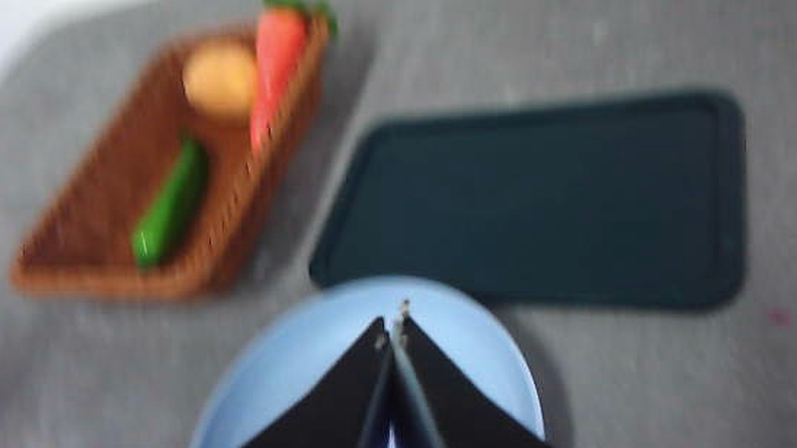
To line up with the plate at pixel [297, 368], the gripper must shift left.
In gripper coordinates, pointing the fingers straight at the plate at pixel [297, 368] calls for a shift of 0.06 m to the left and 0.17 m down.
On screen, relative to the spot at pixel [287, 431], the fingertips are higher.
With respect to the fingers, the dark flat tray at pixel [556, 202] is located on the right.
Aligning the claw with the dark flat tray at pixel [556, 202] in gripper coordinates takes 0.10 m to the right and 0.08 m down.
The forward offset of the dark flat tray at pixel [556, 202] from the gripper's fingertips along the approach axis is 0.29 m.
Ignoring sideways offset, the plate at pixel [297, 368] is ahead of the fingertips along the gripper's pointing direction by 0.25 m.
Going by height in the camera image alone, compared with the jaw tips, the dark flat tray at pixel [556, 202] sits higher.
